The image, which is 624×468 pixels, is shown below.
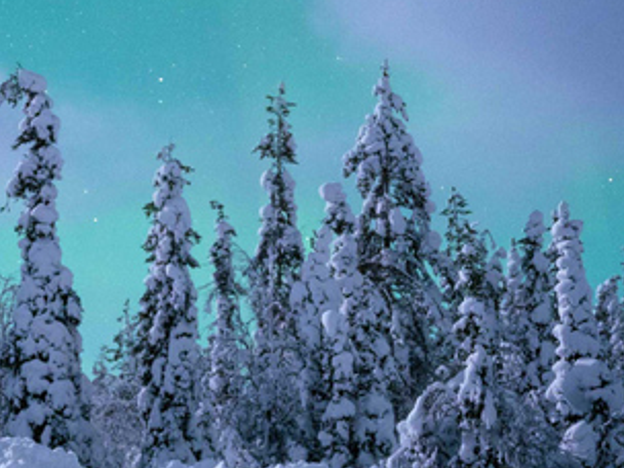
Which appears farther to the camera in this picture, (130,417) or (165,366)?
(130,417)

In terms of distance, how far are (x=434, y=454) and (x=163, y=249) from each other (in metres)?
12.5

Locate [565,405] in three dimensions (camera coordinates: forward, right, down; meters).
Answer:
(31.09, 7.35, 5.12)

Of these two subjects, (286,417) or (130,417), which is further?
(130,417)

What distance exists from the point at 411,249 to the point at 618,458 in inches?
345

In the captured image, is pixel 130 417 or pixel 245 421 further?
pixel 130 417

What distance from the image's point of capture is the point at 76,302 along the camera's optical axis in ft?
99.9

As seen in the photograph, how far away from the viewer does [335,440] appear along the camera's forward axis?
3126 cm

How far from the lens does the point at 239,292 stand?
36.4 metres

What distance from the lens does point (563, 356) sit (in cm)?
3283

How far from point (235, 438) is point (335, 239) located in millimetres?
7559

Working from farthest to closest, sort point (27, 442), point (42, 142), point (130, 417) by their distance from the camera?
point (130, 417) > point (42, 142) > point (27, 442)

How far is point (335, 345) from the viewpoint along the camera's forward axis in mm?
31015

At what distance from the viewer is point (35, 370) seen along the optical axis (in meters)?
29.1

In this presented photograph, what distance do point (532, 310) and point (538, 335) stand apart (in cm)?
112

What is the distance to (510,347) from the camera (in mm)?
31786

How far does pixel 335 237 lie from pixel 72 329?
9.68 m

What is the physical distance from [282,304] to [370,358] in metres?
5.61

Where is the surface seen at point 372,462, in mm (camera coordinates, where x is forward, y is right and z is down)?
(30946, 1763, 7038)

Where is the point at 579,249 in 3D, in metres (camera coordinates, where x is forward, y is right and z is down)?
(35.22, 8.76, 0.54)

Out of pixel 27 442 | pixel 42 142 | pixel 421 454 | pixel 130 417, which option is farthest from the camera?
pixel 130 417

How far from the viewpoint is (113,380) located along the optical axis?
59096mm

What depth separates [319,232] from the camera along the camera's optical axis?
3611cm
